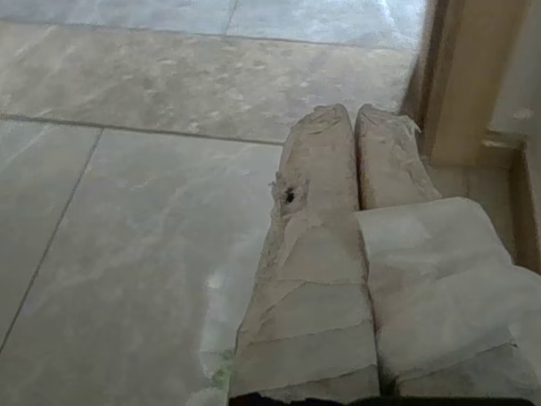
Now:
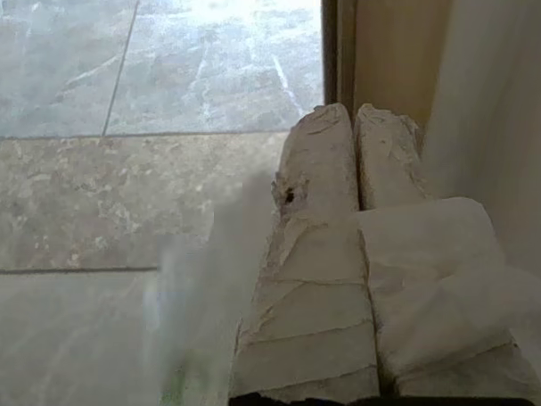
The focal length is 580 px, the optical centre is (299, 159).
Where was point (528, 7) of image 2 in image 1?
out of view
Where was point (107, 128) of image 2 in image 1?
[227, 30]
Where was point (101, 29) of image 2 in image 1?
out of view
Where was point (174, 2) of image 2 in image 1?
out of view
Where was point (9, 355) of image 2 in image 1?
[136, 190]
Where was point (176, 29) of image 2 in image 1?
out of view
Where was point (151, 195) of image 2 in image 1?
[261, 86]
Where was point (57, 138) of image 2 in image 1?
[184, 34]
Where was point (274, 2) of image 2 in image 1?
out of view
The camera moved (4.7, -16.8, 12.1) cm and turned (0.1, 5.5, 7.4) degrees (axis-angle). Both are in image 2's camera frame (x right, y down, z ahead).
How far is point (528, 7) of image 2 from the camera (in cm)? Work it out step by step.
Same point in image 1: out of view, so can't triangulate
Depth ≈ 45.0 cm
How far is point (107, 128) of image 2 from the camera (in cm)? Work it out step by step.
Same point in image 1: (227, 30)
Lens distortion: small
Without the rotation = (227, 30) rotated by (-0.1, -5.5, -7.4) degrees = (153, 43)
Disparity in y = 43 - 128 = -85 px
Pixels from centre = 43 - 159 = -116 px
Depth = (focal length · move down - pixels from centre · move ahead) / disparity = (580 · (-16.8) - (-116) · 12.1) / (-85) = (-9744 - (-1403.6)) / (-85) = -8340.4 / (-85) = 98.1 cm
